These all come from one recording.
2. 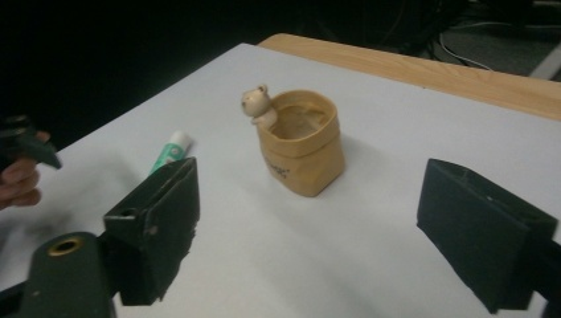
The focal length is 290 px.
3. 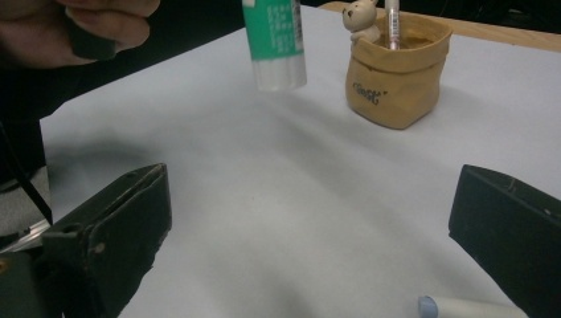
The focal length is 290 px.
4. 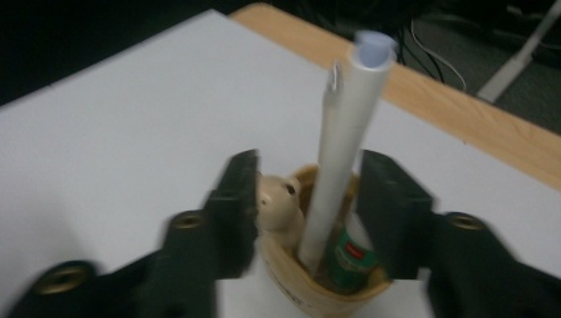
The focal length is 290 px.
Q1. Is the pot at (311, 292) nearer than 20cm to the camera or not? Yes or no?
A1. yes

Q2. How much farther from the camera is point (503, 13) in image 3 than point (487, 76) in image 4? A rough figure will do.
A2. 35cm

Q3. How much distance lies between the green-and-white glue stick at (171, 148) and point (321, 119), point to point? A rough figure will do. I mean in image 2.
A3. approximately 19cm

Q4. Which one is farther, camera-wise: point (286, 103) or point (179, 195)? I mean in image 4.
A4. point (286, 103)

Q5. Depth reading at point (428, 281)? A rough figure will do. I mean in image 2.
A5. approximately 20cm

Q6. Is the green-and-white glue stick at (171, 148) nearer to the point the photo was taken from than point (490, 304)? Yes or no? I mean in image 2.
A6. no

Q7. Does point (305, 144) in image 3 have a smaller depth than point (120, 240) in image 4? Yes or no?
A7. no

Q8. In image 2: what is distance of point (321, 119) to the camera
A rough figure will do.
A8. approximately 28cm

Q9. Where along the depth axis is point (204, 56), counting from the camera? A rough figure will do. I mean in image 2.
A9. approximately 105cm

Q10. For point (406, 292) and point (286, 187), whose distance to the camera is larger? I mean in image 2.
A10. point (286, 187)

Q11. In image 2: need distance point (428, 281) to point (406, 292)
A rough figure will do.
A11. approximately 2cm

